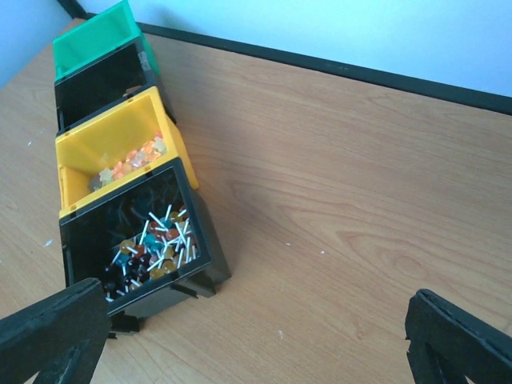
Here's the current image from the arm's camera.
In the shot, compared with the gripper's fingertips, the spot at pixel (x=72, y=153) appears higher.
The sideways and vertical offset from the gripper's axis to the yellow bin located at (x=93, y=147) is 217 millimetres to the left and 51 millimetres down.
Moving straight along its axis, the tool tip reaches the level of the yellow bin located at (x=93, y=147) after 311 millimetres.
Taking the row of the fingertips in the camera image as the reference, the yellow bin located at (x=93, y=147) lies above it.
